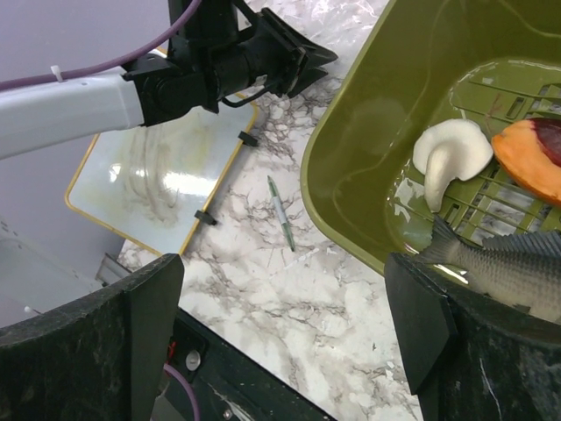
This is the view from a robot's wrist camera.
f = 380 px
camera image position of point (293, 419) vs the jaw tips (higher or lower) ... lower
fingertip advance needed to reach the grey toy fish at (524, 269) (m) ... 0.081
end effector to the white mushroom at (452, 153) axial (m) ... 0.205
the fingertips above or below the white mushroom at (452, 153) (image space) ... below
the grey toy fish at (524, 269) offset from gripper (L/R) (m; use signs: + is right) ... 0.193
